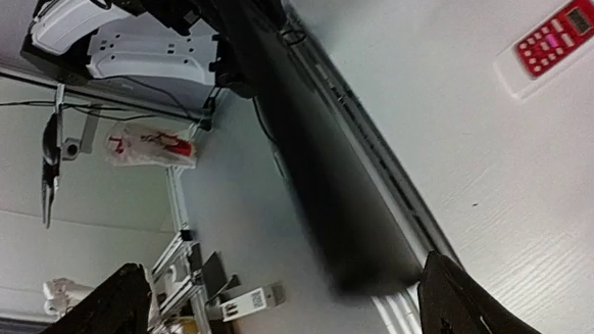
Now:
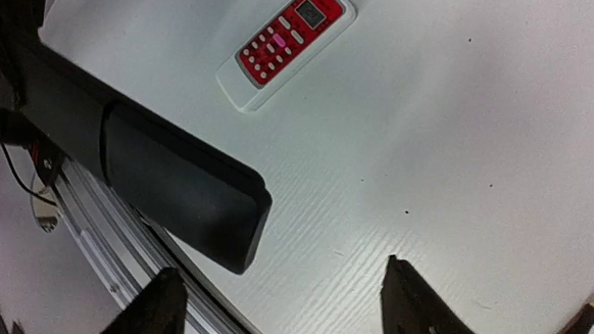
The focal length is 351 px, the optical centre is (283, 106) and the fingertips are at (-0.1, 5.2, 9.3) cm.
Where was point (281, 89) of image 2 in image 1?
[549, 82]
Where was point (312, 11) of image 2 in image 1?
[580, 19]
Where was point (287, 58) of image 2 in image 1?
[558, 57]
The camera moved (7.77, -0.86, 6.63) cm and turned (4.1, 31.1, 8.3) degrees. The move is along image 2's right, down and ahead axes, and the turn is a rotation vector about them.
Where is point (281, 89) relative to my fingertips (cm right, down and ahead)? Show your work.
Same point in image 1: (549, 82)
Lens distortion: too large to triangulate
Estimated depth: about 30.7 cm
Right of the camera = (x - centre x) * depth / focal length = (281 - 283) * 30.7 / 351 = -0.2 cm
Down from the camera = (y - centre y) * depth / focal length = (89 - 106) * 30.7 / 351 = -1.5 cm
From the fingertips = (right, down, depth) - fingertips = (-0.2, -1.5, 30.7) - (-0.1, 5.2, 9.3) = (-0.1, -6.7, 21.4) cm
Between the fingers? no
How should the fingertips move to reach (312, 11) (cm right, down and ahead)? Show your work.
Same point in image 1: (580, 19)
Lens distortion: too large to triangulate
Estimated depth: about 28.9 cm
Right of the camera: about 2.5 cm
Down from the camera: about -8.0 cm
From the fingertips = (right, down, depth) - fingertips = (2.5, -8.0, 28.9) - (-0.1, 5.2, 9.3) = (2.6, -13.2, 19.6) cm
Between the fingers? no
